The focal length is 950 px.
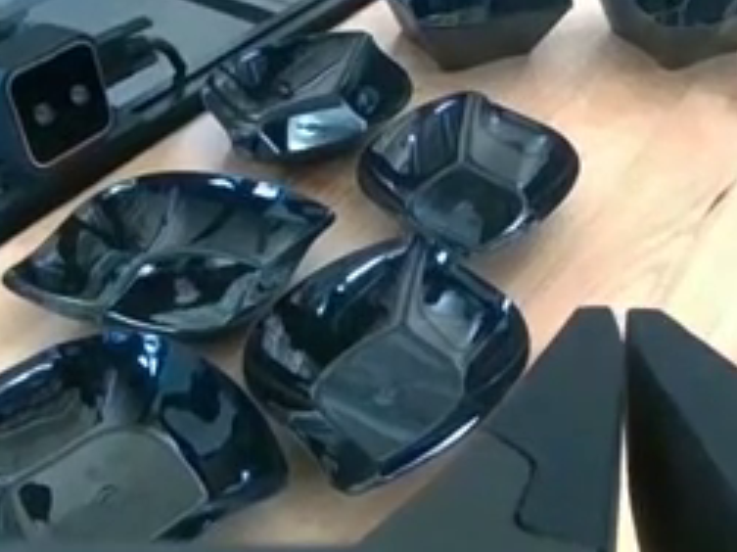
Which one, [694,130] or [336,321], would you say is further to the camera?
[694,130]

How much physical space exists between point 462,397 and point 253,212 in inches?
4.24

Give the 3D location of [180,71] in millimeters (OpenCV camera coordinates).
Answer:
(-86, -96, 461)

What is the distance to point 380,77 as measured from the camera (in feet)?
1.438

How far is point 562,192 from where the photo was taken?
0.377m

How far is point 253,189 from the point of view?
1.190 ft

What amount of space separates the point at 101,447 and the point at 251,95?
0.614 ft

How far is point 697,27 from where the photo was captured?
466mm

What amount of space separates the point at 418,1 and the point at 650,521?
0.448 metres

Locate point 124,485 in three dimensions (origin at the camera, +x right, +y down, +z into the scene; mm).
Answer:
(-67, 59, 289)

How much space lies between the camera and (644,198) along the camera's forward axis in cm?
40.7

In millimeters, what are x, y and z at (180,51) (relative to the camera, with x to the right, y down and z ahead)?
(-88, -108, 472)

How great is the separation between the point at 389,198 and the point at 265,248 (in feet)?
0.180

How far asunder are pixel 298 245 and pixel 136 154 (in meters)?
0.119

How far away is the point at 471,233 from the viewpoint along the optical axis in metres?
0.368

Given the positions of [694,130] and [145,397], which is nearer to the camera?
[145,397]

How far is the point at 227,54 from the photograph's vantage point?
18.98 inches

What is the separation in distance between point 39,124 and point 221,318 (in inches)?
4.94

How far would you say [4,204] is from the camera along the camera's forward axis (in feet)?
1.302

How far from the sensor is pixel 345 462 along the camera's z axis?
284mm
